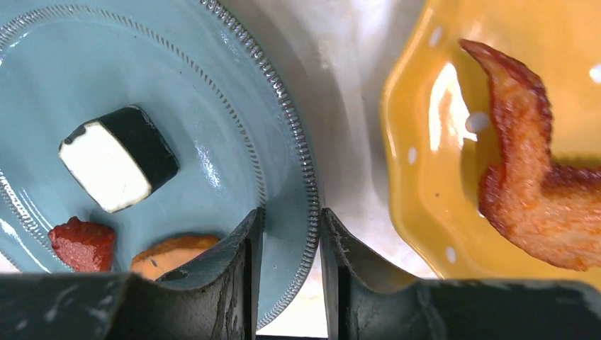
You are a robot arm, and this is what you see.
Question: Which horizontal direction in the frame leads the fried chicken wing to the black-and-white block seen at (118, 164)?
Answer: Left.

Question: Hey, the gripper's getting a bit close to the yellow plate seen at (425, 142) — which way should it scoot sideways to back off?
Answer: Left.

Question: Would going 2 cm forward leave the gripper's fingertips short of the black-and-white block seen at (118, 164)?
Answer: No.

